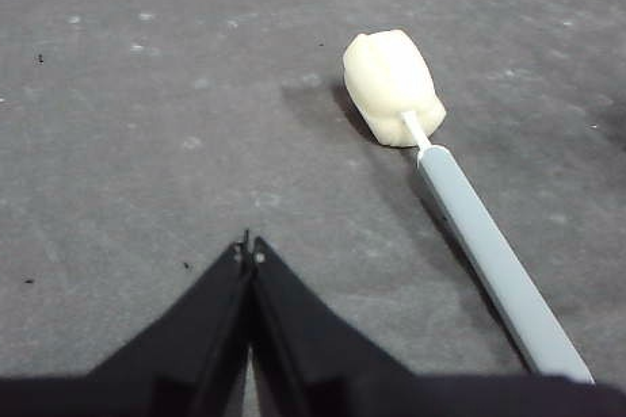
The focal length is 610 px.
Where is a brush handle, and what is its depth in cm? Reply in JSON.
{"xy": [544, 343], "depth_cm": 25.7}
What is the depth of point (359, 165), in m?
0.382
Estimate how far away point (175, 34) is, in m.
0.540
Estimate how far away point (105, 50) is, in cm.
50.2
